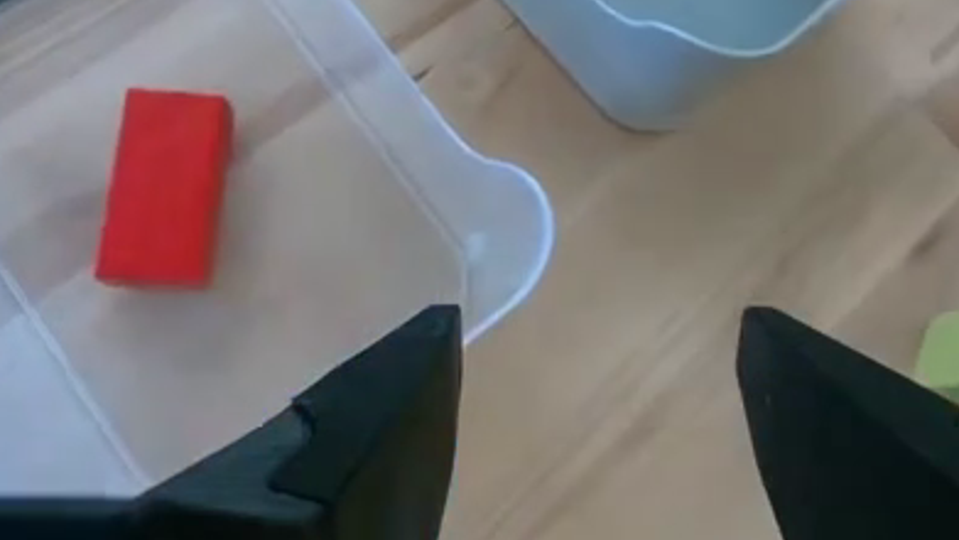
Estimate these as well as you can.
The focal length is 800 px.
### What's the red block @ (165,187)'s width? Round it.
3cm

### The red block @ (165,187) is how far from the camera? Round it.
25cm

